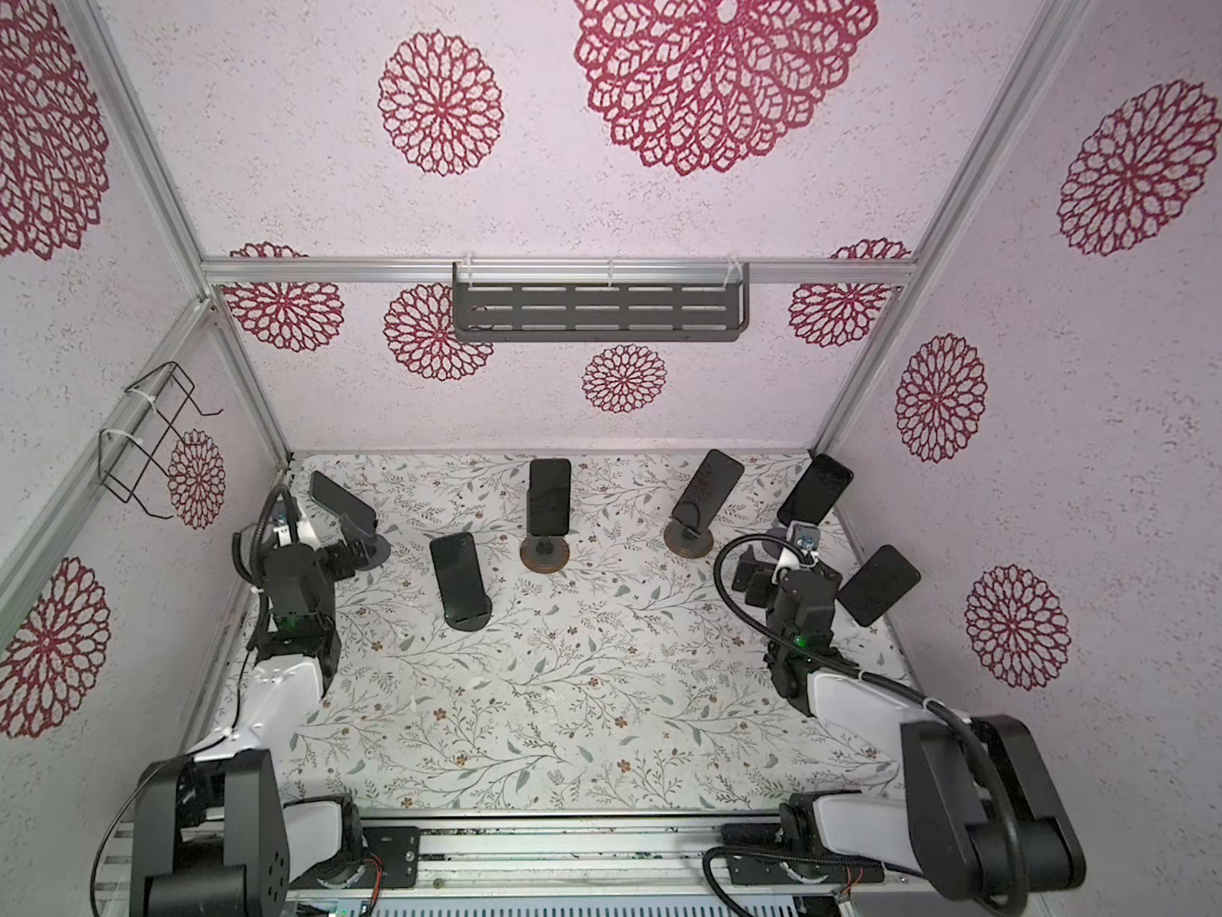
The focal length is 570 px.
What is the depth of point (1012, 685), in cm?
80.2
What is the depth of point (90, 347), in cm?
72.9
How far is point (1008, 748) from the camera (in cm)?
45.2
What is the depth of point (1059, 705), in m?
0.731
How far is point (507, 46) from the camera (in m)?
0.734
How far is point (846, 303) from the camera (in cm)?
102.3
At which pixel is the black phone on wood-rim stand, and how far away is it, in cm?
(703, 499), 102.3 cm
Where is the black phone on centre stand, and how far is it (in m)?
(547, 506), 0.998 m
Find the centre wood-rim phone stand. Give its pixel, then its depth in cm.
(541, 555), 106.3 cm
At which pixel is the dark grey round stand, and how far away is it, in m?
(470, 614), 0.933 m
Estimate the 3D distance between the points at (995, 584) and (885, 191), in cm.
61.6
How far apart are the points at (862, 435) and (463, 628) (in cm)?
88.0
